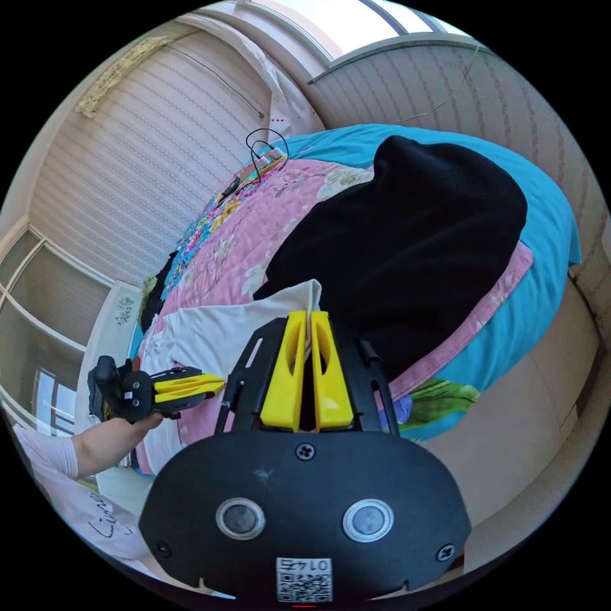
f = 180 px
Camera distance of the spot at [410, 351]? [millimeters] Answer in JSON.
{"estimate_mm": 100}
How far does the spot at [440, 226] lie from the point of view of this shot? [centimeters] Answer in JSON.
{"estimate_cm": 9.8}
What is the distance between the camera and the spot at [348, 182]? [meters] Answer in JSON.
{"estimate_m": 0.275}
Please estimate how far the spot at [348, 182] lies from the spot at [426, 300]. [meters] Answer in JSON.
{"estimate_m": 0.293}
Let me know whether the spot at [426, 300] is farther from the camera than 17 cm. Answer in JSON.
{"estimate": false}
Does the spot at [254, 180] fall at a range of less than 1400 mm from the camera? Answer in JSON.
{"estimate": true}
